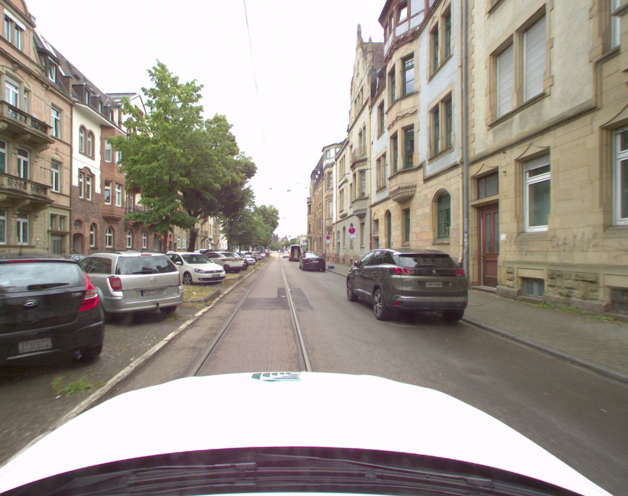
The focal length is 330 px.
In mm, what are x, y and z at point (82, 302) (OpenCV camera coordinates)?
(-3017, 706, 3876)

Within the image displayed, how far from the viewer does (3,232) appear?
1600 cm

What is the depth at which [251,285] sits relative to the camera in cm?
1431

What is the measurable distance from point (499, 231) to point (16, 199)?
23145mm

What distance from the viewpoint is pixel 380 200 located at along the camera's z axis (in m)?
22.2

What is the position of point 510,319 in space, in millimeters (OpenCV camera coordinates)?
(4145, 1516, 7619)

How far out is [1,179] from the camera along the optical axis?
14861mm

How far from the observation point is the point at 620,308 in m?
7.32

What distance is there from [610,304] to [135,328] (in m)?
9.56

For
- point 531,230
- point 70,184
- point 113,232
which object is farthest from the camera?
point 113,232

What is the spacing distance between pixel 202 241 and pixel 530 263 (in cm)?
6116

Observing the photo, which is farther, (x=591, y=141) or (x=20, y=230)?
(x=20, y=230)

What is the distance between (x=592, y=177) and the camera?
7.83 metres

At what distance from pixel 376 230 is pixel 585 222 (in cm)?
1613

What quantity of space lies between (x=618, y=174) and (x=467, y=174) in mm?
4926

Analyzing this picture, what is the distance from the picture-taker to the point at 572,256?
8.32 meters

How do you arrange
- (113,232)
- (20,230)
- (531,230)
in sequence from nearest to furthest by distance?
(531,230) < (20,230) < (113,232)

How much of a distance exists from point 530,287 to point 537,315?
210 centimetres

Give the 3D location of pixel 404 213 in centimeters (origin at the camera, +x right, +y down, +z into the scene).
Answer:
(478, -187, 1862)

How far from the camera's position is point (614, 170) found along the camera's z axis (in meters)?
7.67

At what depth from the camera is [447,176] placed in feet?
45.1

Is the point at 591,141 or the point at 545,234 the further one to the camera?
the point at 545,234

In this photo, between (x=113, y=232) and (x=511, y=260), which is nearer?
(x=511, y=260)
